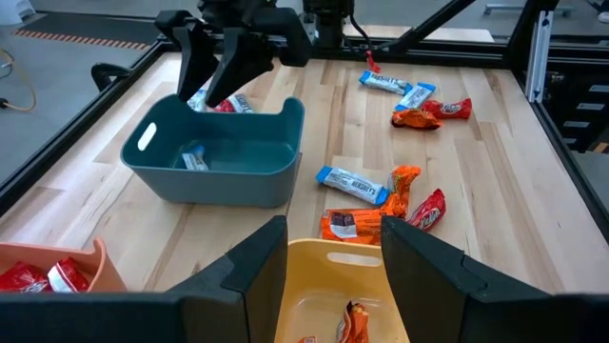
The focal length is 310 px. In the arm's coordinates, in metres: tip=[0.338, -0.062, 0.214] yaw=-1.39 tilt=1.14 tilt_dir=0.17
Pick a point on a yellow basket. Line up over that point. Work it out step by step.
Yellow basket: at (335, 275)
Spot straight below the gripper: below the image
Gap right in the image ~ 0.017 m
Gap up in the image ~ 0.073 m
Image right, in the arm's axes = (cos(yaw), sin(yaw)) = (cos(-1.39), sin(-1.39)) = (0.180, -0.984)
Image up, in the arm's axes = (-sin(yaw), cos(yaw)) = (0.984, 0.180)
Move = gap right * image right + gap up * image up = 0.017 * (0.180, -0.984) + 0.073 * (0.984, 0.180) = (0.075, -0.004) m
Goal = tip + move = (0.338, -0.062) + (0.075, -0.004) = (0.413, -0.066) m
Distance to move = sqrt(0.075**2 + (-0.004)**2) = 0.075 m
Lined up already (within 0.02 m)? 0.075 >= 0.02, so no
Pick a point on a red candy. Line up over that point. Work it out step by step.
Red candy: at (444, 110)
Spot straight below the gripper: below the image
Gap right in the image ~ 0.209 m
Gap up in the image ~ 0.349 m
Image right, in the arm's axes = (cos(yaw), sin(yaw)) = (cos(-1.39), sin(-1.39)) = (0.180, -0.984)
Image up, in the arm's axes = (-sin(yaw), cos(yaw)) = (0.984, 0.180)
Move = gap right * image right + gap up * image up = 0.209 * (0.180, -0.984) + 0.349 * (0.984, 0.180) = (0.381, -0.143) m
Goal = tip + move = (0.338, -0.062) + (0.381, -0.143) = (0.719, -0.205) m
Distance to move = sqrt(0.381**2 + (-0.143)**2) = 0.407 m
Lined up already (within 0.02 m)? 0.407 >= 0.02, so no
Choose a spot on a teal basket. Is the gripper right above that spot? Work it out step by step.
Teal basket: at (250, 142)
Spot straight below the gripper: below the image
Gap right in the image ~ -0.091 m
Gap up in the image ~ 0.290 m
Image right, in the arm's axes = (cos(yaw), sin(yaw)) = (cos(-1.39), sin(-1.39)) = (0.180, -0.984)
Image up, in the arm's axes = (-sin(yaw), cos(yaw)) = (0.984, 0.180)
Move = gap right * image right + gap up * image up = -0.091 * (0.180, -0.984) + 0.290 * (0.984, 0.180) = (0.269, 0.142) m
Goal = tip + move = (0.338, -0.062) + (0.269, 0.142) = (0.607, 0.080) m
Distance to move = sqrt(0.269**2 + 0.142**2) = 0.304 m
Lined up (within 0.02 m)? 0.304 >= 0.02, so no
